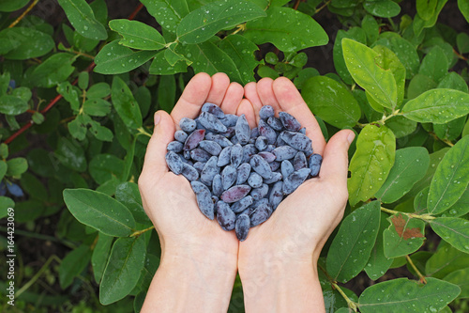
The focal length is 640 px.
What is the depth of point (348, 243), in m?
0.540
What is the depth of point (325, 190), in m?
0.553
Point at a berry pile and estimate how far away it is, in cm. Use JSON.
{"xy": [241, 164], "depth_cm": 60.8}
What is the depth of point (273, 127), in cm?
61.4
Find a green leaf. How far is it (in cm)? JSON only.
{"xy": [407, 296], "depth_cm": 51.7}
